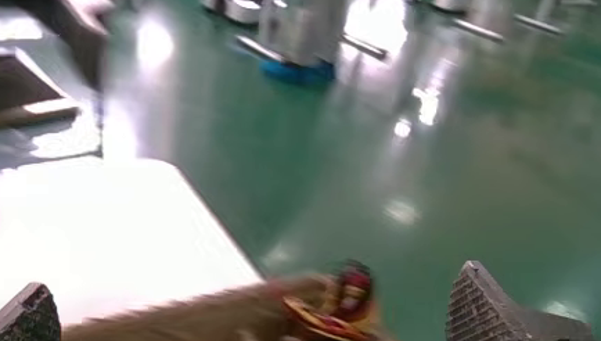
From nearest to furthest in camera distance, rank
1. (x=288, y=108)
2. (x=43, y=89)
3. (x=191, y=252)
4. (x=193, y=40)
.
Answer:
(x=191, y=252), (x=43, y=89), (x=288, y=108), (x=193, y=40)

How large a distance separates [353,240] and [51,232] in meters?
1.52

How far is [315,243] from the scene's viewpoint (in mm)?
2291

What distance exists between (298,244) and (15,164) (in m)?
1.07

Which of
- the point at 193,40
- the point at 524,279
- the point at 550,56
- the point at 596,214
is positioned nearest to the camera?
the point at 524,279

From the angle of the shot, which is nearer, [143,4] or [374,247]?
[374,247]

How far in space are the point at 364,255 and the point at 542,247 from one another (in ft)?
2.50

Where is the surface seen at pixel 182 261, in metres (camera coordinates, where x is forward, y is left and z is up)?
(0.961, 0.194, -0.147)

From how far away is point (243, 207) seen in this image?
8.003 feet

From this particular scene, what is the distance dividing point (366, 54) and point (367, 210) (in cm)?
219.2

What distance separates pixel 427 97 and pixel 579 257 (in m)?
1.61

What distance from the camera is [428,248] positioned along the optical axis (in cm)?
237.4

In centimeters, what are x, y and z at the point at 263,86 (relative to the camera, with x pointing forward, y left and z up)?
(366.3, 23.2, 48.8)

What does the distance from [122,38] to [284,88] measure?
123.5 cm

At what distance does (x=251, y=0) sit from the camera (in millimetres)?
4536

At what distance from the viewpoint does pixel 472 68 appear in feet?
14.97

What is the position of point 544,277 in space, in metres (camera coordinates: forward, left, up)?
(2.339, -0.884, -0.401)

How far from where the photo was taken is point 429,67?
14.653 feet

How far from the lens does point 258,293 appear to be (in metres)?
0.49

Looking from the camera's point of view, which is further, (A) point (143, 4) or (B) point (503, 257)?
(A) point (143, 4)

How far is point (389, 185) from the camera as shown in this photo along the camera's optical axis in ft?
9.19

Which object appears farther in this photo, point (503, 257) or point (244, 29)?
point (244, 29)

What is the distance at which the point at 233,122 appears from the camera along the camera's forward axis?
3154mm
